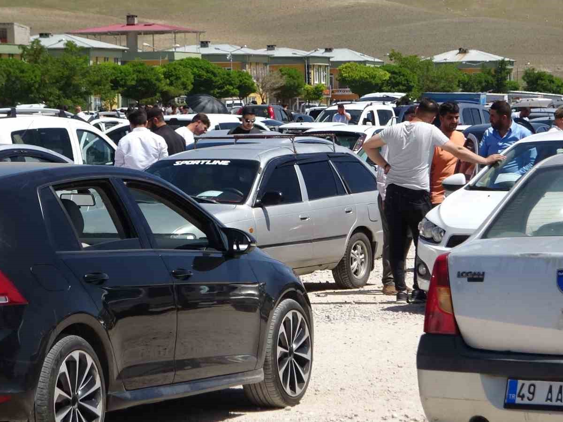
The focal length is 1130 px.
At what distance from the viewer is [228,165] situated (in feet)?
37.4

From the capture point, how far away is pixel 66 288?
16.4ft

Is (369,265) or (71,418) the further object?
(369,265)

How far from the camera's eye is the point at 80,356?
5.07 metres

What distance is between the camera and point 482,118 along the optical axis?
31.8 meters

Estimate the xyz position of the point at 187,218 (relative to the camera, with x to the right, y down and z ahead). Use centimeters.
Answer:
(-53, 4, 639)

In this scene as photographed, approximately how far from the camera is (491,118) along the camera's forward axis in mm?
11709

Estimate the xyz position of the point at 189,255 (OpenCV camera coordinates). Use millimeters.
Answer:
(-493, 237, 6046)

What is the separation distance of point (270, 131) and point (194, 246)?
1084 centimetres

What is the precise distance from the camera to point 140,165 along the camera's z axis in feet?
42.3

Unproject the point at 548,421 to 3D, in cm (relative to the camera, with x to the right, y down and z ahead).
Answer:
(110, 87, 468)

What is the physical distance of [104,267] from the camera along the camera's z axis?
5328mm

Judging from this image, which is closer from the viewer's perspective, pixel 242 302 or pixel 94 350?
pixel 94 350

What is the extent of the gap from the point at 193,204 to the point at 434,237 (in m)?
3.97

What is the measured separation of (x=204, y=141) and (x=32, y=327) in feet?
37.7

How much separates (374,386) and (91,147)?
903cm

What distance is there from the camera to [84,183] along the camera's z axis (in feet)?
18.3

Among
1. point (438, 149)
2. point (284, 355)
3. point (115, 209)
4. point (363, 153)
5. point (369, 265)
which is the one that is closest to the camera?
point (115, 209)

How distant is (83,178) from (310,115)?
50191 mm

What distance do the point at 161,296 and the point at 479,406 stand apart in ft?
5.64

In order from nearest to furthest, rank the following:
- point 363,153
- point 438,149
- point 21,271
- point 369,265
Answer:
1. point 21,271
2. point 438,149
3. point 369,265
4. point 363,153

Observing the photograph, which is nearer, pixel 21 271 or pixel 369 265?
pixel 21 271

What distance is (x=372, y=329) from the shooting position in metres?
9.34
